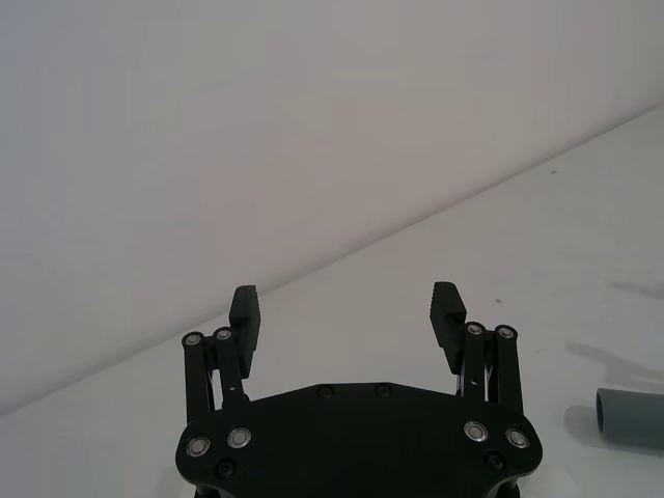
point (292, 98) z distance from camera = 34 cm
point (374, 59) z distance from camera = 37 cm
lens-to-point (165, 67) distance = 28 cm
point (100, 68) depth value = 26 cm
point (181, 244) z-depth = 34 cm
point (325, 29) depth from viewpoint = 33 cm
